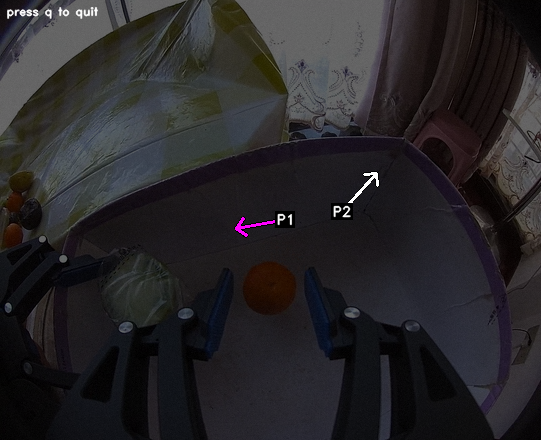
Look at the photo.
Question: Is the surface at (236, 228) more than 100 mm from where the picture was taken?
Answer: Yes

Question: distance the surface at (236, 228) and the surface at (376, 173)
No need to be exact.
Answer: 143 mm

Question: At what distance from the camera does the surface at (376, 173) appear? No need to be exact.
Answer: 173 mm

